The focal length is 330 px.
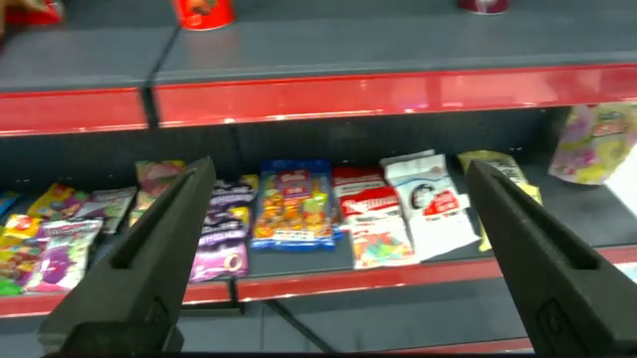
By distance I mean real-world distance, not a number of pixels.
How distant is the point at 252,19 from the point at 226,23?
35mm

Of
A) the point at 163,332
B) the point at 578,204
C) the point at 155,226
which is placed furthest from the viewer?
the point at 578,204

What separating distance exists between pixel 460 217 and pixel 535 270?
0.630 m

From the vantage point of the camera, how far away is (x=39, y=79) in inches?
12.44

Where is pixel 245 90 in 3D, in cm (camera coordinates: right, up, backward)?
(-7.1, 9.1, -31.4)

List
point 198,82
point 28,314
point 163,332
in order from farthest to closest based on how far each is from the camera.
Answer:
point 28,314
point 198,82
point 163,332

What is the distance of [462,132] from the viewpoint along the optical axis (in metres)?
0.776

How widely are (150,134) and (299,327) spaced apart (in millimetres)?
637

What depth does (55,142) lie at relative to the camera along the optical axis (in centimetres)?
69.7

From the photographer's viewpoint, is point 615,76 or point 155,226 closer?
point 155,226

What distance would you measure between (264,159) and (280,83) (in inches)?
18.43

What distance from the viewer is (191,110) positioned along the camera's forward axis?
318mm

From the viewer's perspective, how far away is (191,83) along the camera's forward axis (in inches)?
12.23

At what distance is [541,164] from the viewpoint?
811 mm

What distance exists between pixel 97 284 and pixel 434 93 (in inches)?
12.92

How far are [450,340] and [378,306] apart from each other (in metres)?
0.212

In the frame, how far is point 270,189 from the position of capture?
70.7 cm

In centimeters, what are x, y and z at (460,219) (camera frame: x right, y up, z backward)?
(29.0, -7.0, -66.8)

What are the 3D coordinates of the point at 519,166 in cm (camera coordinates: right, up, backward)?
(49.7, 4.6, -80.8)

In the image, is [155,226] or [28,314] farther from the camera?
[28,314]

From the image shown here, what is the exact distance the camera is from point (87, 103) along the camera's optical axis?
31.6cm

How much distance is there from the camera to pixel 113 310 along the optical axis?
2.58 inches

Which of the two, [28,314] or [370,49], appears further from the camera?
[28,314]
